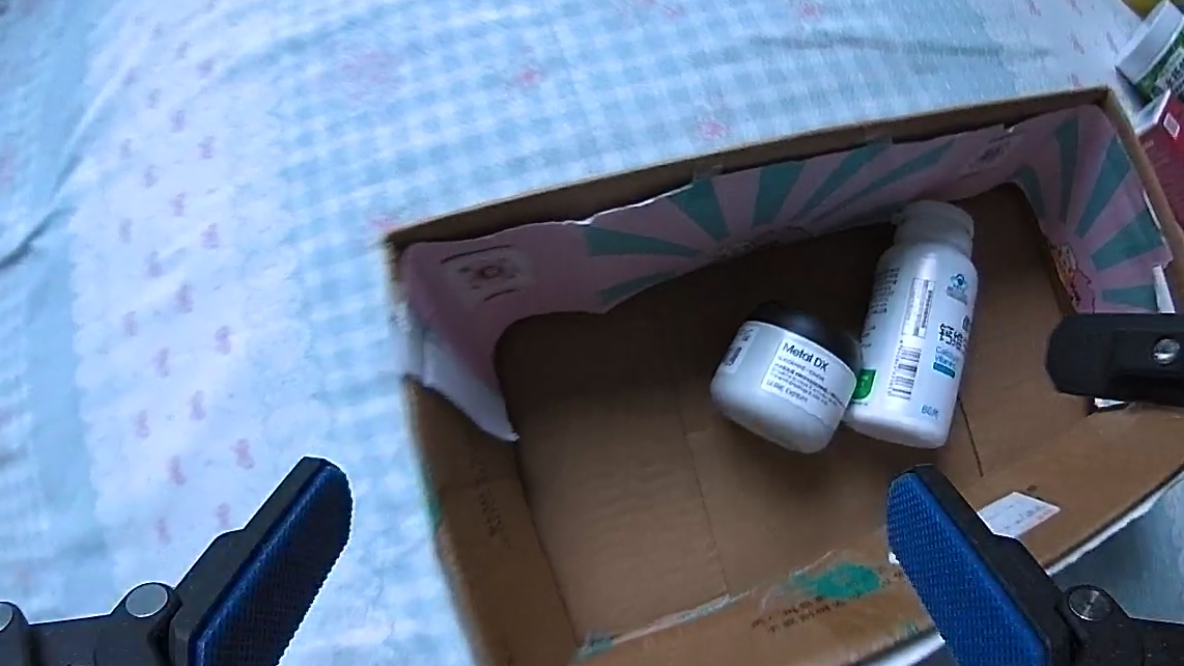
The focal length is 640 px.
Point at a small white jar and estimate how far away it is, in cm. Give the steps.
Position in the image: (785, 378)
Edges: (760, 436), (815, 316)
Size in the image = √((815 − 760)² + (436 − 316)²) = 132 px
Real size ≈ 5.0 cm
Depth = focal length × real size / size in the image = 640 × 5.0 / 132 = 24.2 cm
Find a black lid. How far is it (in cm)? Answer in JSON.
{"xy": [767, 312], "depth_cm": 24.1}
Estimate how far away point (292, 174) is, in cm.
30.1
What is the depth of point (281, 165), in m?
0.303
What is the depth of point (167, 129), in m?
0.311
